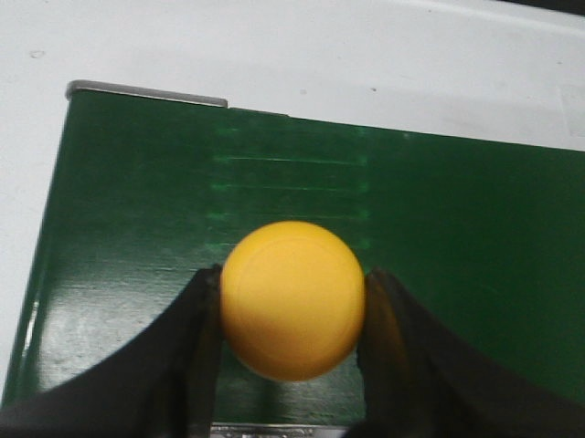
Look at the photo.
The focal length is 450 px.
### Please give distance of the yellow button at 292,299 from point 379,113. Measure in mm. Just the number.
248

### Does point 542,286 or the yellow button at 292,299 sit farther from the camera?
point 542,286

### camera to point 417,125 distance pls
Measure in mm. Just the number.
336

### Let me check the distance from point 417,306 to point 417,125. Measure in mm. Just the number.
258

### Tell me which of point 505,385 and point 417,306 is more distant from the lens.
point 417,306

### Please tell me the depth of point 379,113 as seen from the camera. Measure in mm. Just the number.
334

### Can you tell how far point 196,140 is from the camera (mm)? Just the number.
227

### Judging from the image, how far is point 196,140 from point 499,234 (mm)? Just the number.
166

